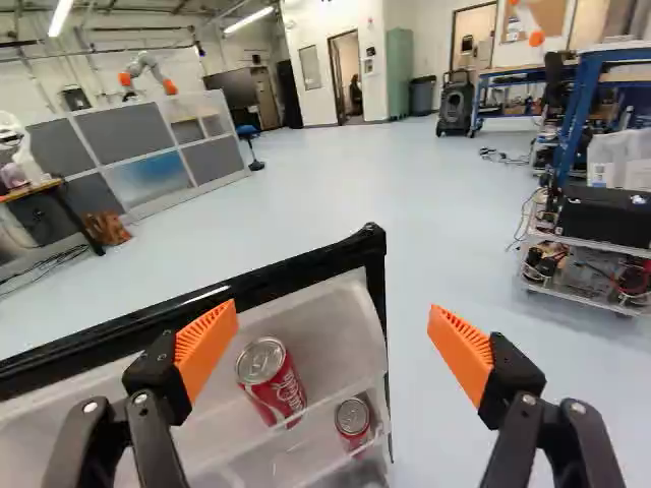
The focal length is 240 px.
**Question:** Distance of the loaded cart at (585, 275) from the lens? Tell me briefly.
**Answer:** Looks like 100 cm.

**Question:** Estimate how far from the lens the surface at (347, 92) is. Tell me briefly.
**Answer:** Somewhere near 672 cm.

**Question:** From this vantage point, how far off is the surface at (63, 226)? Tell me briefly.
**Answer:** Approximately 226 cm.

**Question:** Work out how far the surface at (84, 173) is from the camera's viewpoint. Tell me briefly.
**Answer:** Looks like 241 cm.

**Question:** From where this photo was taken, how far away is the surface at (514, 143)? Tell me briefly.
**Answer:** Depth: 331 cm.

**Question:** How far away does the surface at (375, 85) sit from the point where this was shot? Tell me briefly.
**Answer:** 591 cm.

